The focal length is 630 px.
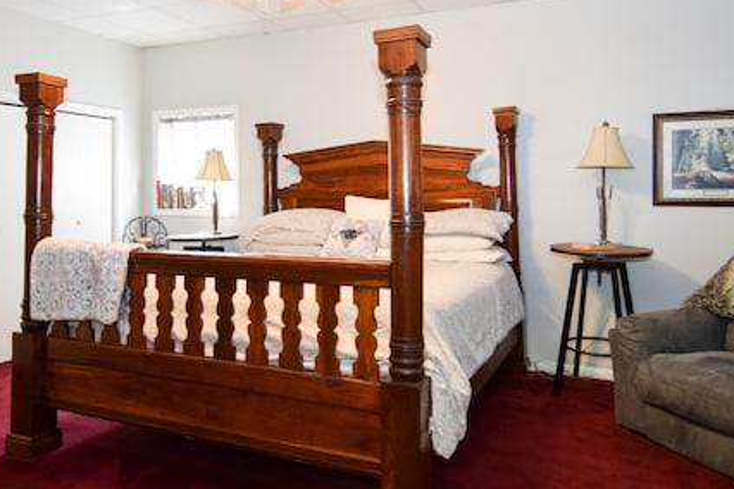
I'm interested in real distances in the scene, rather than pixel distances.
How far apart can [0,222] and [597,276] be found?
158 inches

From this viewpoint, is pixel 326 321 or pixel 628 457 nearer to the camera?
pixel 326 321

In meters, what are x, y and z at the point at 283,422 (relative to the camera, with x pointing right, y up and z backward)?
(-0.30, -0.64, -2.31)

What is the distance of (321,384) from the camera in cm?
224

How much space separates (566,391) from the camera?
3.88 metres

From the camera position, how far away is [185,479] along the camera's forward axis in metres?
2.64

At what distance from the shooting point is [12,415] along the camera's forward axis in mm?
2815

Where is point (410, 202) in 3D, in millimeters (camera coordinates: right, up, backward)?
(143, 142, -2085)

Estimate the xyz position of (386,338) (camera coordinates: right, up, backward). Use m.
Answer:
(0.07, -0.33, -2.29)

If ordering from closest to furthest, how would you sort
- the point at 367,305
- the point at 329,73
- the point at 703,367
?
the point at 367,305, the point at 703,367, the point at 329,73

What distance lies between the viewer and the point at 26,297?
9.09 feet

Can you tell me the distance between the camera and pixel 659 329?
10.4ft

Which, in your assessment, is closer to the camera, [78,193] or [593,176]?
[593,176]

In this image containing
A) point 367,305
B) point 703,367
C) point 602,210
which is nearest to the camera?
point 367,305

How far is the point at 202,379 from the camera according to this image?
2433 mm

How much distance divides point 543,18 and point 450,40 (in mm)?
623

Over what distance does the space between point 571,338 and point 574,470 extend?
125 cm

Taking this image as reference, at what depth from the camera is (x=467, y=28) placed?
4272 millimetres

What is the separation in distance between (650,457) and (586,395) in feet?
2.81

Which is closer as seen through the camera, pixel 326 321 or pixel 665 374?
pixel 326 321

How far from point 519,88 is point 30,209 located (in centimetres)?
305

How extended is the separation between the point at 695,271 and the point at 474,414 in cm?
164

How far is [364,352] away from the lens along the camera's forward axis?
86.6 inches
